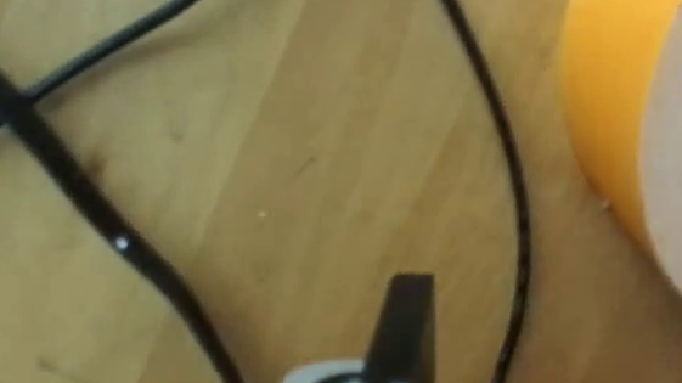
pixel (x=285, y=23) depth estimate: 193 millimeters.
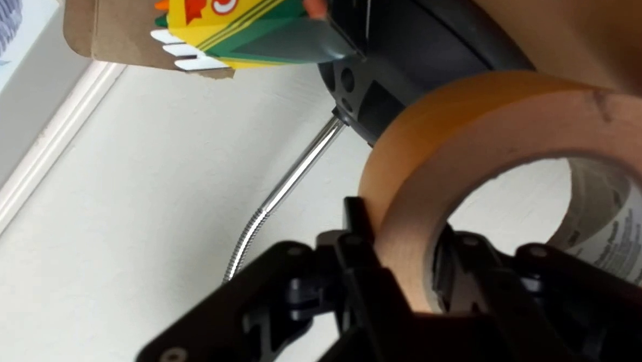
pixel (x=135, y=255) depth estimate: 473 millimeters.
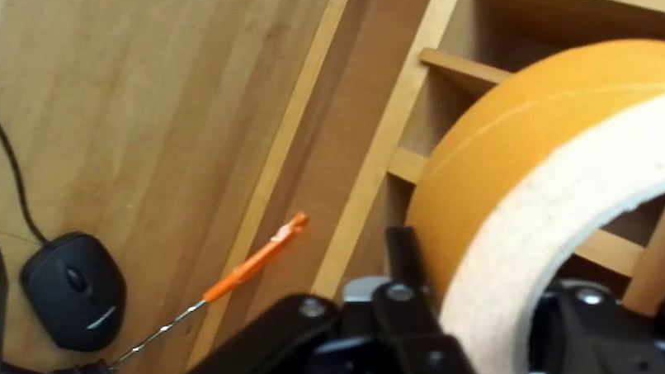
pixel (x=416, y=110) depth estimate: 398 millimeters.
